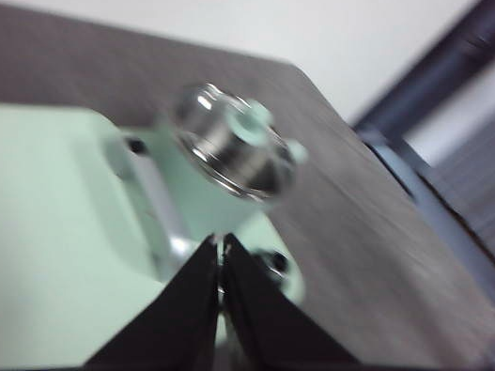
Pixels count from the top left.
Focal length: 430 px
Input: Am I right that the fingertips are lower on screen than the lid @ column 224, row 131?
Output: yes
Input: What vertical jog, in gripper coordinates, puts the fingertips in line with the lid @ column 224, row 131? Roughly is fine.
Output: down: 3 in
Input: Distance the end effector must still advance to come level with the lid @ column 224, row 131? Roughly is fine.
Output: about 13 in
